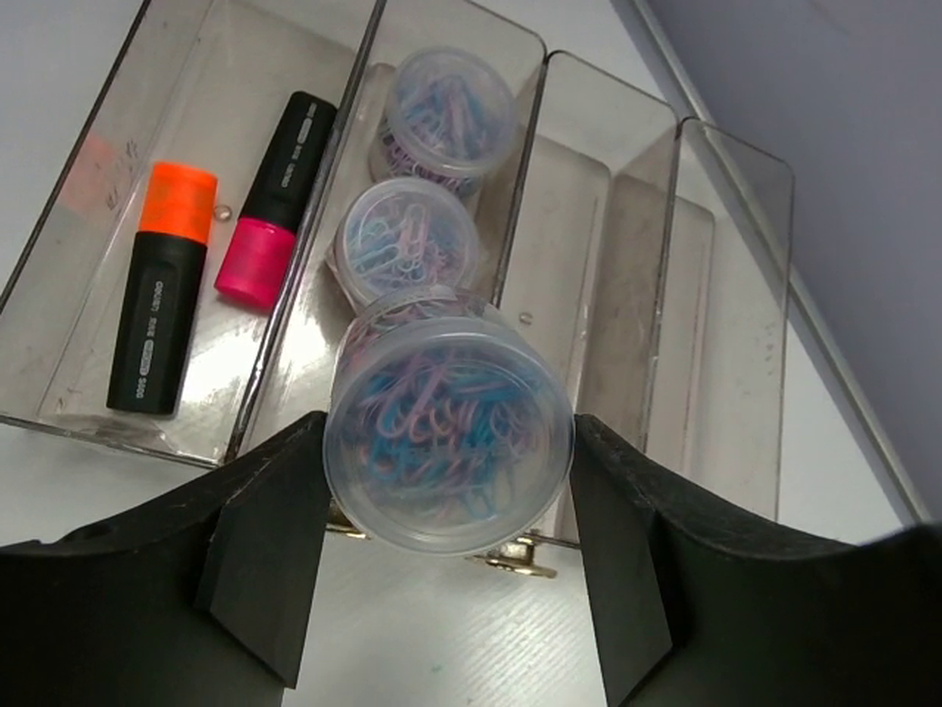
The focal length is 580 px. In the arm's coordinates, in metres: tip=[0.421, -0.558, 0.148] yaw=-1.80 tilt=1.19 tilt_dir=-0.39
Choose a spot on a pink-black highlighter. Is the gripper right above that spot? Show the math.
Pink-black highlighter: pixel (277, 199)
Going straight down, the gripper lands at: (452, 424)
Offset right in the image ≈ -0.048 m
Offset up in the image ≈ 0.113 m
Image right, in the arm's axes = (cos(yaw), sin(yaw)) = (cos(-1.80), sin(-1.80)) = (-0.227, -0.974)
Image up, in the arm's axes = (-sin(yaw), cos(yaw)) = (0.974, -0.227)
Move = offset right × image right + offset up × image up = -0.048 × (-0.227, -0.974) + 0.113 × (0.974, -0.227) = (0.121, 0.021) m
Goal = tip + move = (0.421, -0.558) + (0.121, 0.021) = (0.542, -0.537) m
Distance to move = √(0.121² + 0.021²) = 0.123 m
Lined up (within 0.02 m)? 0.123 ≥ 0.02, so no
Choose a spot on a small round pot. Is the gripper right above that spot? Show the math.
Small round pot: pixel (449, 433)
Going straight down, the gripper lands at: (452, 424)
Offset right in the image ≈ -0.005 m
Offset up in the image ≈ -0.004 m
Image right, in the arm's axes = (cos(yaw), sin(yaw)) = (cos(-1.80), sin(-1.80)) = (-0.227, -0.974)
Image up, in the arm's axes = (-sin(yaw), cos(yaw)) = (0.974, -0.227)
Move = offset right × image right + offset up × image up = -0.005 × (-0.227, -0.974) + (-0.004) × (0.974, -0.227) = (-0.003, 0.006) m
Goal = tip + move = (0.421, -0.558) + (-0.003, 0.006) = (0.418, -0.552) m
Distance to move = √((-0.003)² + 0.006²) = 0.007 m
Lined up (within 0.02 m)? 0.007 < 0.02, so yes
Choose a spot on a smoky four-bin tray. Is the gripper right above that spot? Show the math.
Smoky four-bin tray: pixel (648, 295)
Going straight down, the gripper lands at: (452, 424)
Offset right in the image ≈ 0.123 m
Offset up in the image ≈ 0.080 m
Image right, in the arm's axes = (cos(yaw), sin(yaw)) = (cos(-1.80), sin(-1.80)) = (-0.227, -0.974)
Image up, in the arm's axes = (-sin(yaw), cos(yaw)) = (0.974, -0.227)
Move = offset right × image right + offset up × image up = 0.123 × (-0.227, -0.974) + 0.080 × (0.974, -0.227) = (0.050, -0.138) m
Goal = tip + move = (0.421, -0.558) + (0.050, -0.138) = (0.471, -0.696) m
Distance to move = √(0.050² + (-0.138)²) = 0.147 m
Lined up (within 0.02 m)? 0.147 ≥ 0.02, so no
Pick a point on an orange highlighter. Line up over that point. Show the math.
Orange highlighter: pixel (164, 287)
Going straight down, the gripper lands at: (452, 424)
Offset right in the image ≈ -0.087 m
Offset up in the image ≈ 0.067 m
Image right, in the arm's axes = (cos(yaw), sin(yaw)) = (cos(-1.80), sin(-1.80)) = (-0.227, -0.974)
Image up, in the arm's axes = (-sin(yaw), cos(yaw)) = (0.974, -0.227)
Move = offset right × image right + offset up × image up = -0.087 × (-0.227, -0.974) + 0.067 × (0.974, -0.227) = (0.085, 0.070) m
Goal = tip + move = (0.421, -0.558) + (0.085, 0.070) = (0.506, -0.488) m
Distance to move = √(0.085² + 0.070²) = 0.110 m
Lined up to begin with (within 0.02 m)? 0.110 ≥ 0.02, so no
